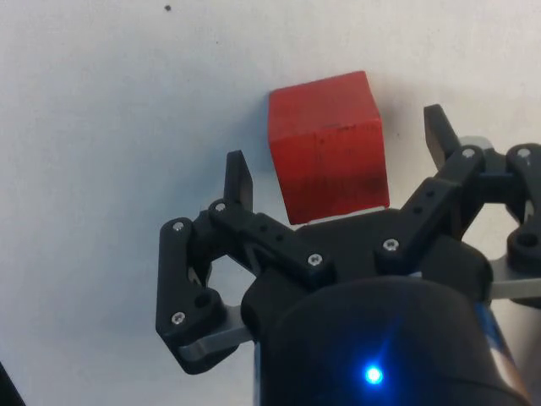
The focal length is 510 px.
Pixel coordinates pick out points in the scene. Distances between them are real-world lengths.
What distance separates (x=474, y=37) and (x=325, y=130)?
9.1 cm

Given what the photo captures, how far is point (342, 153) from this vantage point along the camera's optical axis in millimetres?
220

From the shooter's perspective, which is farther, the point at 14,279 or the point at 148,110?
the point at 14,279

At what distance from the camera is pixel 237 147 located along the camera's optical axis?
280mm

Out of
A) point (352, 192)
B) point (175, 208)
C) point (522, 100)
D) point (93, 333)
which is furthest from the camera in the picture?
point (93, 333)

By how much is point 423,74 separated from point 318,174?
7.9 centimetres

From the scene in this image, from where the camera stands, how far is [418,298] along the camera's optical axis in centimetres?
11.5

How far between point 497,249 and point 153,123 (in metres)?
0.22

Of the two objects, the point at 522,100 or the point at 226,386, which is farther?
the point at 226,386

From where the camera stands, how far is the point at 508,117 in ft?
0.88

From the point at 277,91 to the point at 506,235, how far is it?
17.0 centimetres

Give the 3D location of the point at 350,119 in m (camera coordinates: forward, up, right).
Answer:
(0.216, 0.039, 0.033)

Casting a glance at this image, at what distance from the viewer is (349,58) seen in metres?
0.25

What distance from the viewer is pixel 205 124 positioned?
272mm

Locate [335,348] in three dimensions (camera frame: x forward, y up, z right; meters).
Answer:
(0.109, -0.029, 0.013)

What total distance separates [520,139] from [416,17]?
9.1 cm

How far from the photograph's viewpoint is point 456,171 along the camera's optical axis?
0.551 feet

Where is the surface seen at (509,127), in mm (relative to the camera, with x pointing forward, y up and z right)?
(271, 44, 124)

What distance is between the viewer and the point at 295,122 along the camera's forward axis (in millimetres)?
226

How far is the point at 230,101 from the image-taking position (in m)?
0.26

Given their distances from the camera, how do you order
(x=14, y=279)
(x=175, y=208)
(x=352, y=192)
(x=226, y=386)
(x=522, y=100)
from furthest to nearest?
1. (x=226, y=386)
2. (x=14, y=279)
3. (x=175, y=208)
4. (x=522, y=100)
5. (x=352, y=192)

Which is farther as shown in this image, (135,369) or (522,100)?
(135,369)
